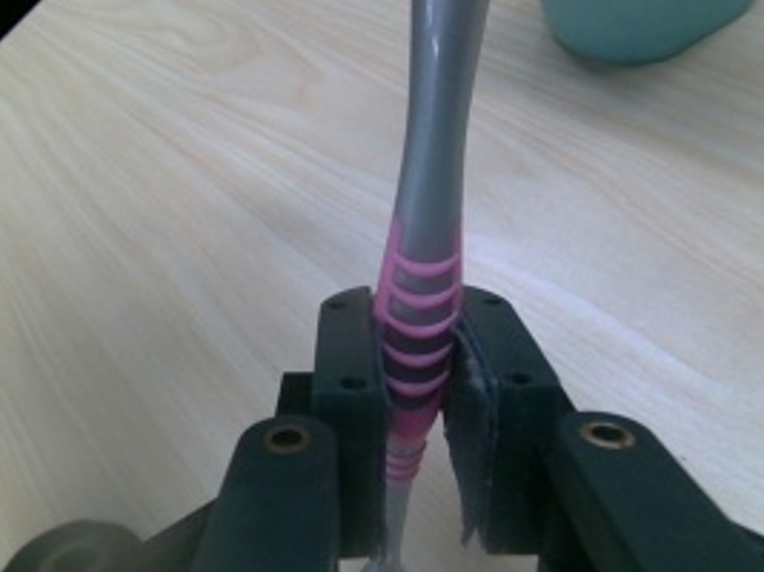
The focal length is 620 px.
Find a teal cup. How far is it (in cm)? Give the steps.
Position in the image: (630, 10)
Endpoints: (545, 12), (742, 12)
Size in pixels = 742 - 545 = 197 px
True size ≈ 6.2 cm
Depth = focal length × true size / size in pixels = 620 × 6.2 / 197 = 19.5 cm
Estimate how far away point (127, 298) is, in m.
0.262
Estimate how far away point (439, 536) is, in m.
0.170
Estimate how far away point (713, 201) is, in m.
0.180
